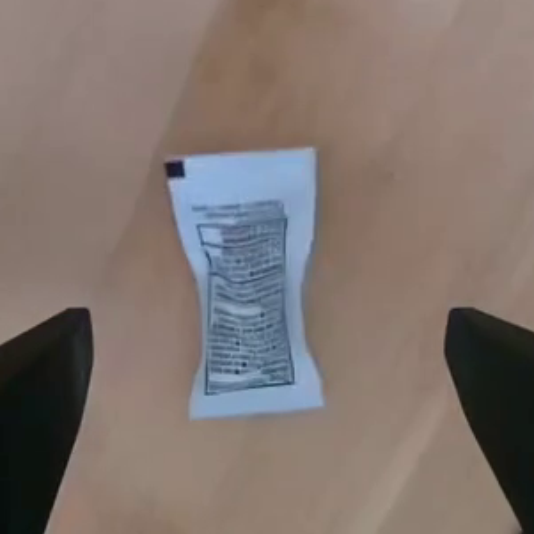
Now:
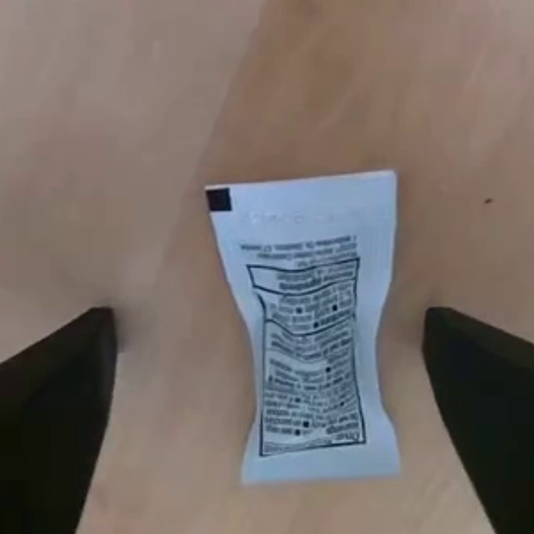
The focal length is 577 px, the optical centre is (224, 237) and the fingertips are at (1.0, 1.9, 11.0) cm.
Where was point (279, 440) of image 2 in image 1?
[222, 379]
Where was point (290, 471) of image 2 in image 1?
[231, 407]
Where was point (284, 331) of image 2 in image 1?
[226, 281]
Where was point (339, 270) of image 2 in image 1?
[271, 228]
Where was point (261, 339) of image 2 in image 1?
[207, 290]
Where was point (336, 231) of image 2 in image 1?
[268, 195]
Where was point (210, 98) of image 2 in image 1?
[171, 90]
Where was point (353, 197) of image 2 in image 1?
[282, 169]
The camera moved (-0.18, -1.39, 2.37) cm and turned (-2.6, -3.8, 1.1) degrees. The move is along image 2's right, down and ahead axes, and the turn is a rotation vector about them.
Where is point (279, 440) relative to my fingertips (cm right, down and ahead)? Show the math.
Same point in image 1: (222, 379)
Lens distortion: small
Without the rotation = (222, 379) rotated by (2.6, 3.8, -1.1) degrees = (263, 351)
Shift in y = 351 − 440 = -89 px
Pixels from centre = 351 − 237 = 114 px
Depth = (focal length × move down − pixels from centre × move ahead) ÷ shift = (577 × (-1.39) − 114 × 2.37) ÷ (-89) = (-802.03 − 270.18) ÷ (-89) = -1072.21 ÷ (-89) = 12.0 cm
Right of the camera = (x − centre x) × depth ÷ focal length = (279 − 224) × 12.0 ÷ 577 = 1.1 cm
Down from the camera = (y − centre y) × depth ÷ focal length = (440 − 237) × 12.0 ÷ 577 = 4.2 cm
From the fingertips = (right, down, depth) − fingertips = (1.1, 4.2, 12.0) − (1.0, 1.9, 11.0) = (0.1, 2.3, 1.0) cm
Would the fingertips close on that exact spot? no
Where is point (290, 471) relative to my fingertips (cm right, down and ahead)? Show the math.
Same point in image 1: (231, 407)
Lens distortion: small
Without the rotation = (231, 407) rotated by (2.6, 3.8, -1.1) degrees = (272, 379)
Shift in y = 379 − 471 = -92 px
Pixels from centre = 379 − 237 = 142 px
Depth = (focal length × move down − pixels from centre × move ahead) ÷ shift = (577 × (-1.39) − 142 × 2.37) ÷ (-92) = (-802.03 − 336.54) ÷ (-92) = -1138.57 ÷ (-92) = 12.4 cm
Right of the camera = (x − centre x) × depth ÷ focal length = (290 − 224) × 12.4 ÷ 577 = 1.4 cm
Down from the camera = (y − centre y) × depth ÷ focal length = (471 − 237) × 12.4 ÷ 577 = 5.0 cm
From the fingertips = (right, down, depth) − fingertips = (1.4, 5.0, 12.4) − (1.0, 1.9, 11.0) = (0.4, 3.1, 1.4) cm
Would the fingertips close on that exact spot? no
